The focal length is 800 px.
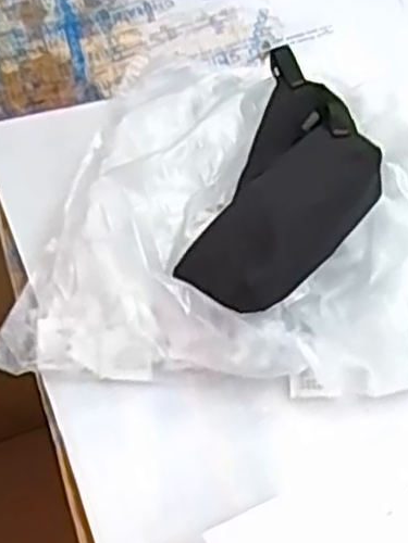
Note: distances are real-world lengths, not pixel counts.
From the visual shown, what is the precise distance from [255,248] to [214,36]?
1.264 ft

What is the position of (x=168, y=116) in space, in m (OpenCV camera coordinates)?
(-0.032, -0.143, 0.749)

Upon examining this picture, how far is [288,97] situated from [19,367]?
0.337 meters

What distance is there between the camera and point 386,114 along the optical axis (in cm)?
71.6

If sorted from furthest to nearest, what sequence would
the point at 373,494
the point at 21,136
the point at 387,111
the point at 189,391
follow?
1. the point at 21,136
2. the point at 387,111
3. the point at 189,391
4. the point at 373,494

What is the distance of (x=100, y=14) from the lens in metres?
0.947

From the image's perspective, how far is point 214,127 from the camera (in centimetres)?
69.6

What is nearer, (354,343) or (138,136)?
(354,343)

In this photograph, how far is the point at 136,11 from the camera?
948 mm

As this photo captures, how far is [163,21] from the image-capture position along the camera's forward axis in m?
0.931

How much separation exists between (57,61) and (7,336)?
36.1 centimetres

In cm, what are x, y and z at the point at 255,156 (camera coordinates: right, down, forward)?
(4.5, -10.0, 70.0)

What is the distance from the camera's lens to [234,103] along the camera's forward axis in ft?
2.359

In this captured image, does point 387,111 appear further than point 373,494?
Yes

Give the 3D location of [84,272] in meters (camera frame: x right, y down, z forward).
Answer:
(-0.097, 0.000, 0.667)

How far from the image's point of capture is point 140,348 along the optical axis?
651 mm

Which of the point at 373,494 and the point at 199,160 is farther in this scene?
the point at 199,160

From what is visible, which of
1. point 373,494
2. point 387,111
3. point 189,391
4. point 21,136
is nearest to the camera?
point 373,494

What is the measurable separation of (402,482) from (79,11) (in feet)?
2.154

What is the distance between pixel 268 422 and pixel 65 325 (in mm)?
182

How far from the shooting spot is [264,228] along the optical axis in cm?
63.6

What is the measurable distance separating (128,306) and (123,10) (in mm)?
448

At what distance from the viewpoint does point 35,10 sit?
37.64 inches
